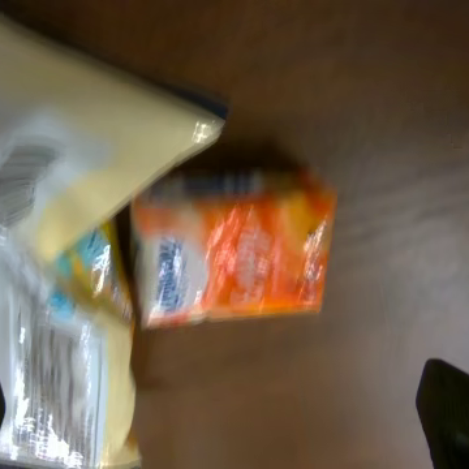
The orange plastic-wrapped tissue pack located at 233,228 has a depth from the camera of 15cm.
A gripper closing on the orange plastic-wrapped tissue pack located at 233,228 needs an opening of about 7cm.
